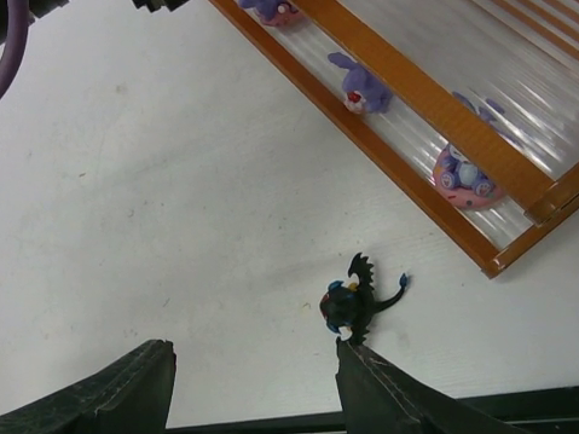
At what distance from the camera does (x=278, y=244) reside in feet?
1.660

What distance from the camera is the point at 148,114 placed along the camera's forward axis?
59.6 cm

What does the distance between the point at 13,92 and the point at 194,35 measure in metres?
0.341

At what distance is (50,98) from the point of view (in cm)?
67.5

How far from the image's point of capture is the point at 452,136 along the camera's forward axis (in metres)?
0.293

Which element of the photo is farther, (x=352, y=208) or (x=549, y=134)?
(x=352, y=208)

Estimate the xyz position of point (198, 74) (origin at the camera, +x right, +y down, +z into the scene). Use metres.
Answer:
(-0.109, -0.170, 0.569)

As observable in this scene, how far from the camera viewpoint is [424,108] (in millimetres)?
300

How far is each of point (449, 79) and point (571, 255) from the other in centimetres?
18.4

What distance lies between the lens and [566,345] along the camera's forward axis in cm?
39.5

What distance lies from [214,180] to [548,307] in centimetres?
35.1

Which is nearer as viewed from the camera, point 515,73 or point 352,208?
point 515,73

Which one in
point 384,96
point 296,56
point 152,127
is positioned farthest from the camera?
point 152,127

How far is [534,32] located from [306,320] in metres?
0.329

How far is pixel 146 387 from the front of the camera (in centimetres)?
8.0

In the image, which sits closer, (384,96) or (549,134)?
(549,134)

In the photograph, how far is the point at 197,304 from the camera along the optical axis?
0.539 metres

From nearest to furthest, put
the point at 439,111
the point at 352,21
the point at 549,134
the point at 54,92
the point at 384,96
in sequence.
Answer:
the point at 439,111, the point at 352,21, the point at 549,134, the point at 384,96, the point at 54,92

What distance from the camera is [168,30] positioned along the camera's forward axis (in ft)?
1.947

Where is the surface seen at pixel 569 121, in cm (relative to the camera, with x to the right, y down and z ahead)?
(22.7, -7.7, 40.4)

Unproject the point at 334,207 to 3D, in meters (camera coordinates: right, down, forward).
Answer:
(0.044, -0.009, 0.485)

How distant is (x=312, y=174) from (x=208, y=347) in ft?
0.739

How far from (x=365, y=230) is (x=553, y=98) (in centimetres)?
19.0
